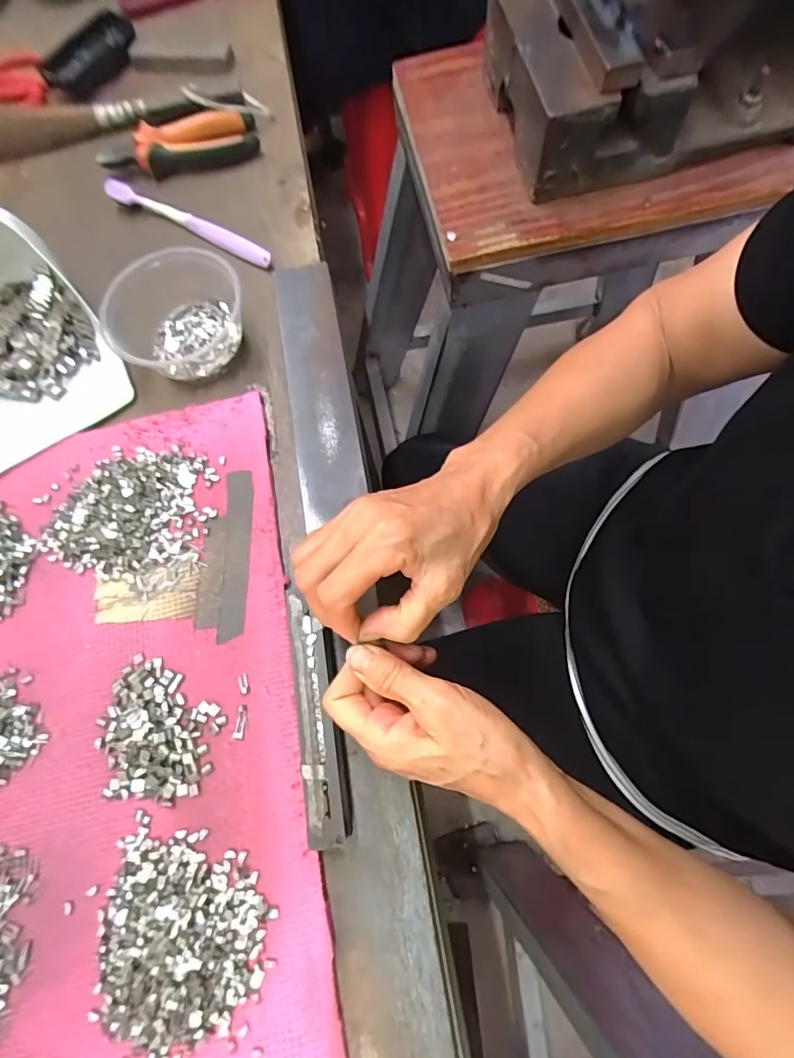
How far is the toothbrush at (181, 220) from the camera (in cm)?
45.3
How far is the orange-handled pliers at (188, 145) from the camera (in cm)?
47.9
